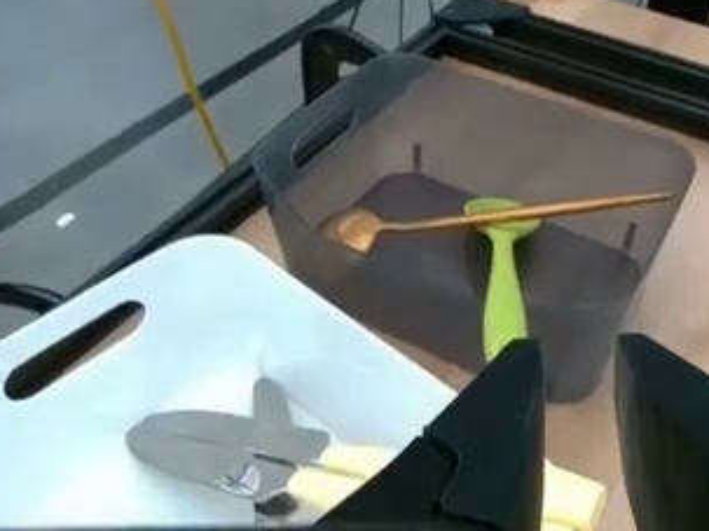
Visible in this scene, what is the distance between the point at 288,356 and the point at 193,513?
73mm

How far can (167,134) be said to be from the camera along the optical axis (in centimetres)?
197.0

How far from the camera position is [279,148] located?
0.405m

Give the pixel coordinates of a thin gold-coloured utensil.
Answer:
[497, 221]

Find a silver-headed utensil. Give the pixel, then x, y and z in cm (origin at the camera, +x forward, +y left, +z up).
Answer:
(225,450), at (32.8, 5.0, -7.5)

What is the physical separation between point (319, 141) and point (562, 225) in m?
0.148

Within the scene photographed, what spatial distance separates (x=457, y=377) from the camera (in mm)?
369

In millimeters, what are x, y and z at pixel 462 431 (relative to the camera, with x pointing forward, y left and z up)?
(75, -11, -16)

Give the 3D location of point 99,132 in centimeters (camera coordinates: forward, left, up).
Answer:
(197.7, 60.6, 32.8)

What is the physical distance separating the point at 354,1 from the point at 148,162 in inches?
38.59

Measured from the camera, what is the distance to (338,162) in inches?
18.03

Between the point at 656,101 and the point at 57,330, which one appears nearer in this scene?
the point at 57,330

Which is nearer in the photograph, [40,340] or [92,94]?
[40,340]

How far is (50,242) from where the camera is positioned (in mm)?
1702

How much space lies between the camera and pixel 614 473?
0.328 meters

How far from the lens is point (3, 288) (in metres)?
1.215

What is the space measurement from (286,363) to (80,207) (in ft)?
5.047

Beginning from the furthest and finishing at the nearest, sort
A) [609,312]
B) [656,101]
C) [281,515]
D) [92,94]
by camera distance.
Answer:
[92,94] → [656,101] → [609,312] → [281,515]

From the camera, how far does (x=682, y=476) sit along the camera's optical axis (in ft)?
0.237
